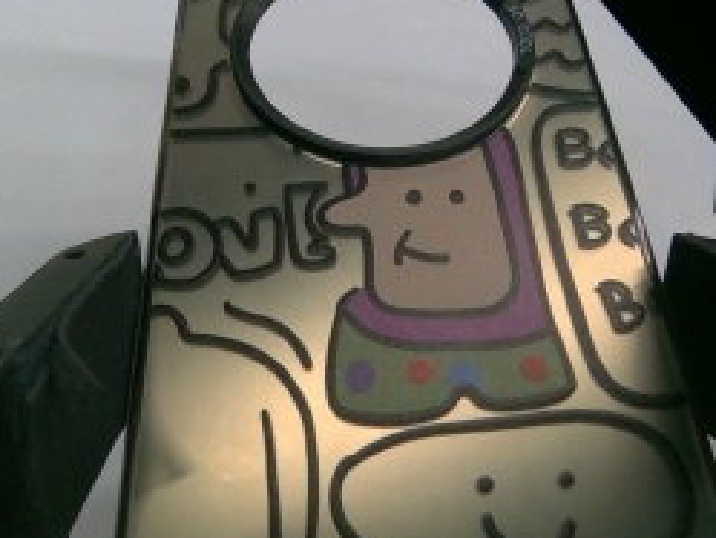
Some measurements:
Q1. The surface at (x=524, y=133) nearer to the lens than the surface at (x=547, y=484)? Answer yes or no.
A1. no

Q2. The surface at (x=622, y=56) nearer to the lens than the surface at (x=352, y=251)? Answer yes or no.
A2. no

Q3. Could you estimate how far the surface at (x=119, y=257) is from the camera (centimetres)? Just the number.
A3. 8.6

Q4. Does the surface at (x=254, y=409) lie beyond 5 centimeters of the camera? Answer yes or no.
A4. yes

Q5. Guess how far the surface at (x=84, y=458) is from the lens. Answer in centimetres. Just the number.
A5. 7.7

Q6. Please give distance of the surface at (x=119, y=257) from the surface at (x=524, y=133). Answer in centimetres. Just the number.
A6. 6.4

